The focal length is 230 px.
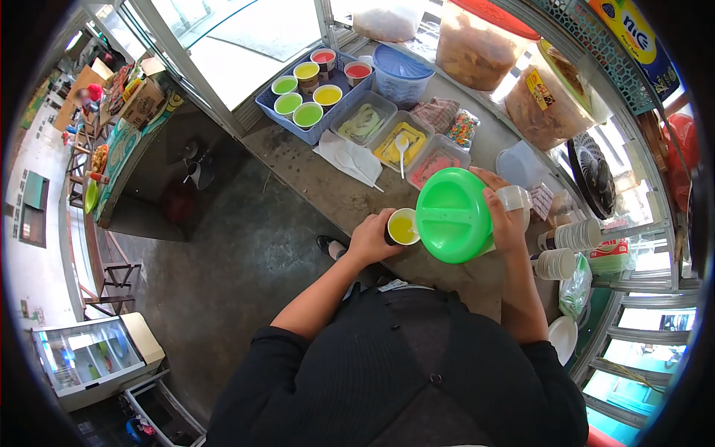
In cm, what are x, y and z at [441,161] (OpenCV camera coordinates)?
(22.6, -15.9, 58.1)

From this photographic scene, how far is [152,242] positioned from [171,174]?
0.766m

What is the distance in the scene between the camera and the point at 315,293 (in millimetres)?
402

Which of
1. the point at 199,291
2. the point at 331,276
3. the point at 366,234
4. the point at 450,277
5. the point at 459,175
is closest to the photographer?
the point at 459,175

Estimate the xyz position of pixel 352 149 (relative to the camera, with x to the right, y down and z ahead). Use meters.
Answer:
(-0.015, -0.184, 0.578)

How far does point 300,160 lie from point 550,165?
657 millimetres

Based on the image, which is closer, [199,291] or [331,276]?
[331,276]

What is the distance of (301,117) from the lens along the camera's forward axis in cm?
51.1

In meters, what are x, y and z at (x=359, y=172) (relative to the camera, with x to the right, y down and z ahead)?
(0.004, -0.122, 0.573)

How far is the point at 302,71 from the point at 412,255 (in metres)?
0.582

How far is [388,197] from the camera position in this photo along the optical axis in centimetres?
56.5

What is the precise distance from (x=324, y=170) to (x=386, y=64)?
1.041 ft

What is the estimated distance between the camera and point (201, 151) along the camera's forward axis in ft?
5.178

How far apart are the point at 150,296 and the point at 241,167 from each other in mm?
1721

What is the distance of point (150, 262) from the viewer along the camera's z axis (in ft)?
5.135

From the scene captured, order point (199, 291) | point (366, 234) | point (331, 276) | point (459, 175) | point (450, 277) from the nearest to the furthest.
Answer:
point (459, 175), point (331, 276), point (366, 234), point (450, 277), point (199, 291)

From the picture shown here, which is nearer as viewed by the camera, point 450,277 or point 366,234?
point 366,234

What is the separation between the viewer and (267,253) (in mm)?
1494

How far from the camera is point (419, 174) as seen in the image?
576mm

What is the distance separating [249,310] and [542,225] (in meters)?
1.704

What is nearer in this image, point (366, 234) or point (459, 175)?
point (459, 175)

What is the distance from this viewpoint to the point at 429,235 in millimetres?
375

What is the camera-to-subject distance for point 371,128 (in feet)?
1.972
